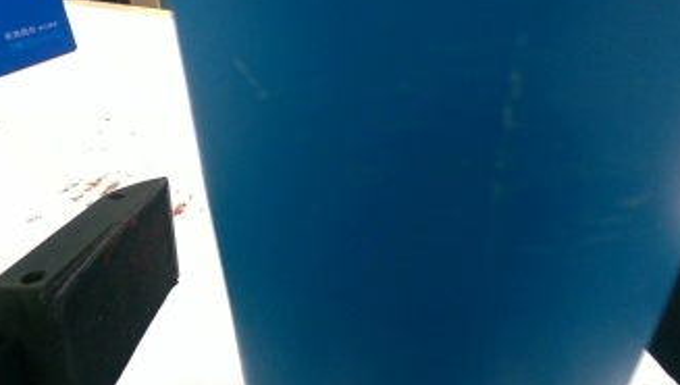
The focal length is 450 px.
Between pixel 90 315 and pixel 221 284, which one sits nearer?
pixel 90 315

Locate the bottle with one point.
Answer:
(458,171)

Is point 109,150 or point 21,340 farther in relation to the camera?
point 109,150

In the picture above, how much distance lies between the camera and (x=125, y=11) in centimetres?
54.8

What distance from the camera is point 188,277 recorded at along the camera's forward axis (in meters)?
0.182

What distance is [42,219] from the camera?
213 mm

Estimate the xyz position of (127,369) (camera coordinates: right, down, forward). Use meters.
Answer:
(-0.070, 0.058, 0.149)

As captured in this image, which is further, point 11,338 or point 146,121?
point 146,121

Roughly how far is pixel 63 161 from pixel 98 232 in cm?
22.2

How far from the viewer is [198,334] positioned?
16.0 cm

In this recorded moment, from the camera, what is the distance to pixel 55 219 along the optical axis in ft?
0.698

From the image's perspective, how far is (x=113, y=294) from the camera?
71mm

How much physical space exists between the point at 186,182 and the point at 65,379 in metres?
0.183

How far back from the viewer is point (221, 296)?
174mm

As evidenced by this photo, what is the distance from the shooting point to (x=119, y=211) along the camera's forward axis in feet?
0.255

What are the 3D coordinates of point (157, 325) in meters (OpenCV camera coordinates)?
(-0.066, 0.048, 0.163)

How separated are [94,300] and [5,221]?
0.192 m
